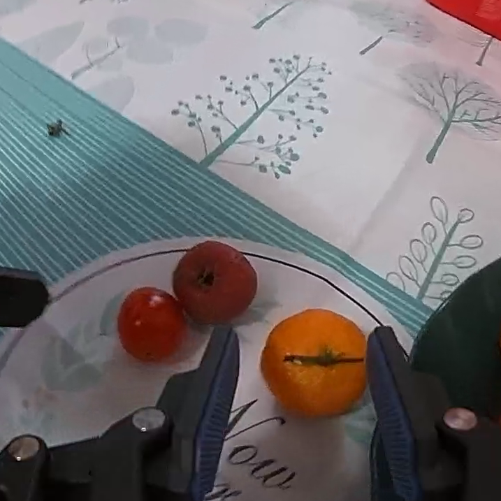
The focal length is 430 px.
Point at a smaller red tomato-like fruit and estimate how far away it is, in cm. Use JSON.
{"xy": [152, 323], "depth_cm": 14.6}
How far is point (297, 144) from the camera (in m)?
0.237
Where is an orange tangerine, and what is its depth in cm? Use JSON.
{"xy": [317, 363], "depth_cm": 13.5}
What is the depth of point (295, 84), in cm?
27.0
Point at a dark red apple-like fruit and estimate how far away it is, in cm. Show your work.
Position in the image: (216, 283)
Edge pixels: (189, 249), (238, 317)
Apparent size = √((238 - 189)² + (317 - 249)²) = 84 px
Actual size ≈ 3.2 cm
Depth = focal length · actual size / apparent size = 430 · 3.2 / 84 = 16.4 cm
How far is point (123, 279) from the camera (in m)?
0.175
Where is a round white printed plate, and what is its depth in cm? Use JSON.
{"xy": [35, 417], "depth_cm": 13.4}
